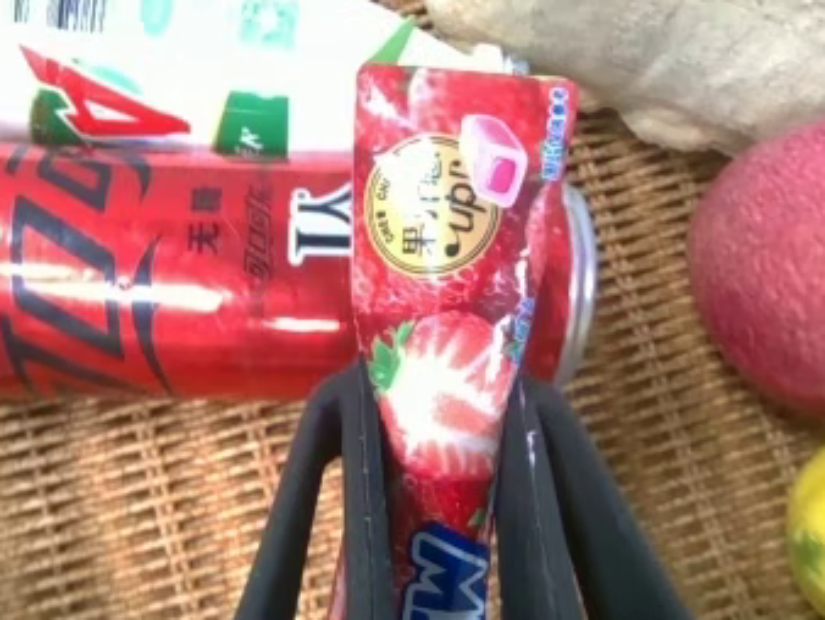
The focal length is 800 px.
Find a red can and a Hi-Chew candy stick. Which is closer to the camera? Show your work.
Red can: at (111, 272), depth ≈ 16.3 cm
Hi-Chew candy stick: at (462, 130), depth ≈ 10.6 cm
Comparison: 10.6 < 16.3
Answer: Hi-Chew candy stick
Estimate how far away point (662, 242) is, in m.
0.231
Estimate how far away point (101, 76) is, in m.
0.183
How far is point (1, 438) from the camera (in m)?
0.213
